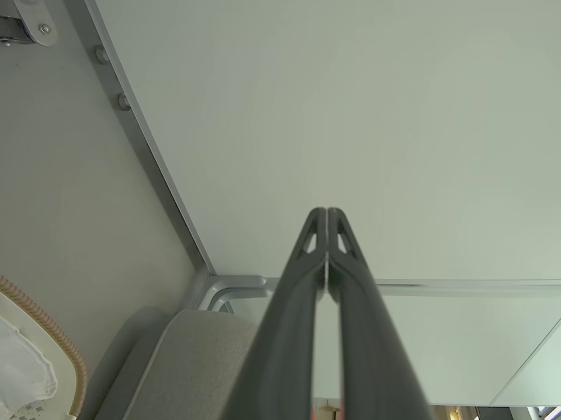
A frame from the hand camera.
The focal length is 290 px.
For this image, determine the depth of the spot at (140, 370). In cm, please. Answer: About 59.9 cm
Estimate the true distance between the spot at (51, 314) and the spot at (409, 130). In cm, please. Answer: About 73.2 cm
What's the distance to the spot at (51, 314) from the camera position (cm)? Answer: About 53.2 cm
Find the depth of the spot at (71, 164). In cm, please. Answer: About 56.5 cm
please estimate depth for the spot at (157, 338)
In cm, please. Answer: About 64.9 cm
